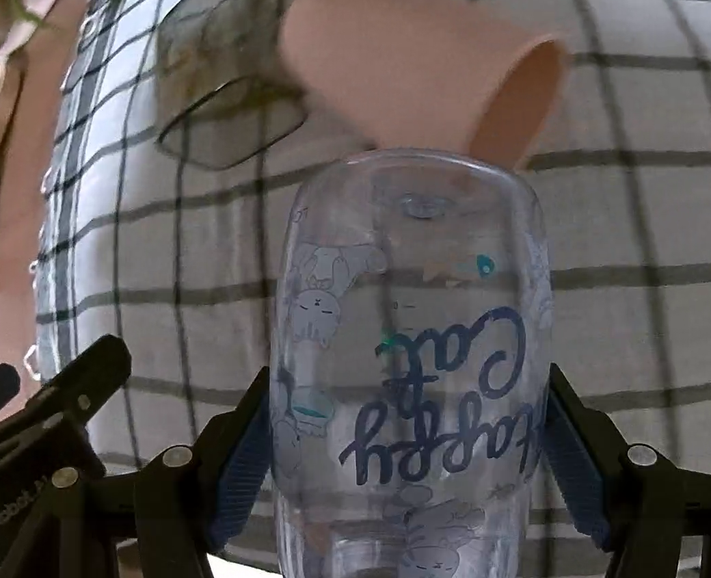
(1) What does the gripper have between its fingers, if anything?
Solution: A clear container with cat drawings
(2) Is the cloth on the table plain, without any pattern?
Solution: No, it has dark grid lines.
(3) Please determine how far apart the checked cloth at (709, 216) and point (539, 369) are.
Solution: About 0.130 m
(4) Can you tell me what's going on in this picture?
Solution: A black robot gripper has its jaws around a clear container decorated with cartoon cats, above a checked cloth where a pinkish-orange cup and another see-through item lie.
(5) What distance separates point (311, 68) from point (578, 325)?
Solution: About 0.150 m
